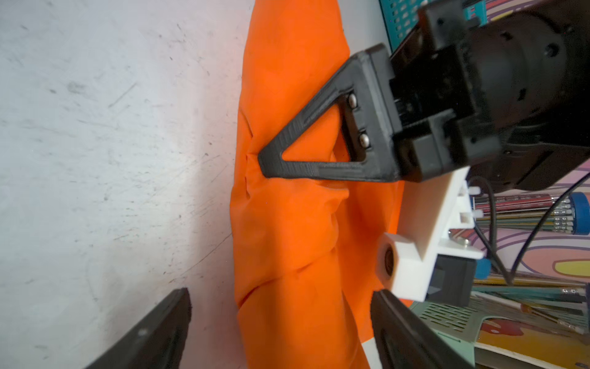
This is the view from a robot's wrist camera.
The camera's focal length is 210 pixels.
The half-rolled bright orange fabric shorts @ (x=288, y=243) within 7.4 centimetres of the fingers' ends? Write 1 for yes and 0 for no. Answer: 1
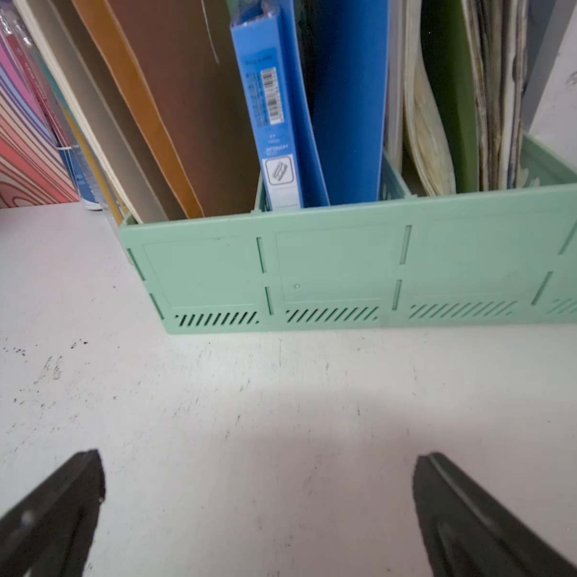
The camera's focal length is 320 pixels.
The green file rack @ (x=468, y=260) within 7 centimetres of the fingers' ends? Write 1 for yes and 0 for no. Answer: 0
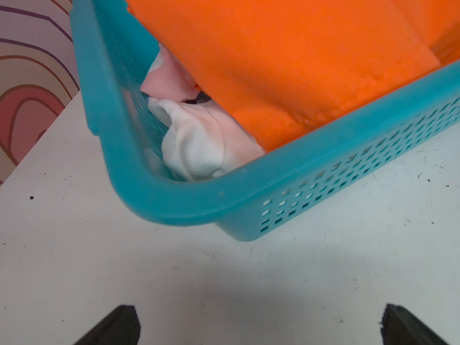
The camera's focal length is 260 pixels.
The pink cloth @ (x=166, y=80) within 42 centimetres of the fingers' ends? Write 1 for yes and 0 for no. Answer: 1
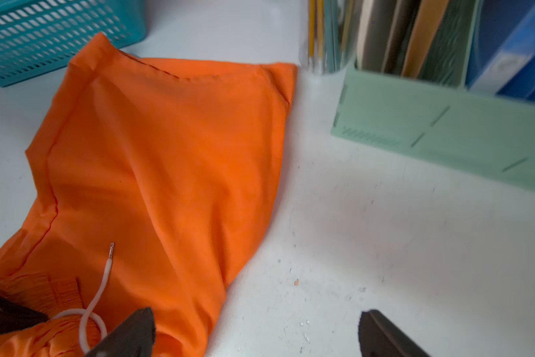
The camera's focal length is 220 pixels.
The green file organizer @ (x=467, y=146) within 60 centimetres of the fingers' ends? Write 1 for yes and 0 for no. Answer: 1
